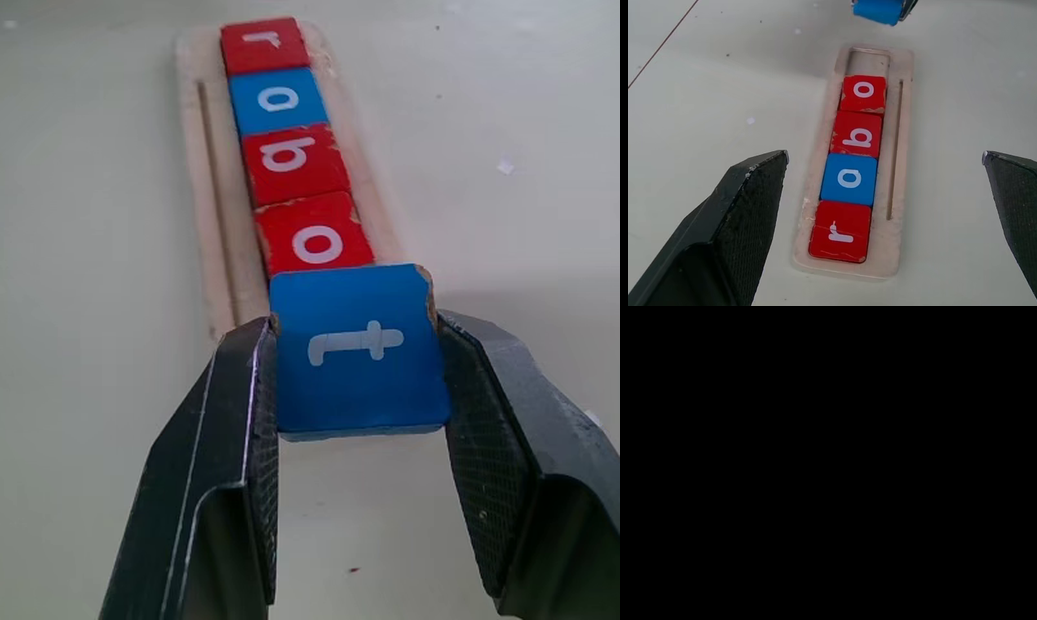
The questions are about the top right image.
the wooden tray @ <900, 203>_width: 0.06 metres
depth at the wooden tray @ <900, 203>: 0.17 metres
